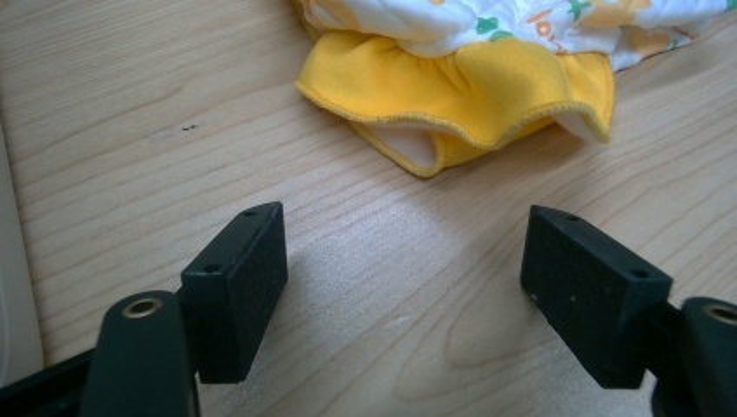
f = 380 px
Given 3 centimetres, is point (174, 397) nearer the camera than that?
no
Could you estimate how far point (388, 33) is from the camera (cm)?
11.5 centimetres
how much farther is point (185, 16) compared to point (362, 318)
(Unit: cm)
6.3 centimetres
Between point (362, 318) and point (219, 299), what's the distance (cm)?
4.6 centimetres
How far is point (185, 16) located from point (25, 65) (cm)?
6.3 centimetres
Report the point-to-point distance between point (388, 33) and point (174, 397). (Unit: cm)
10.8 centimetres
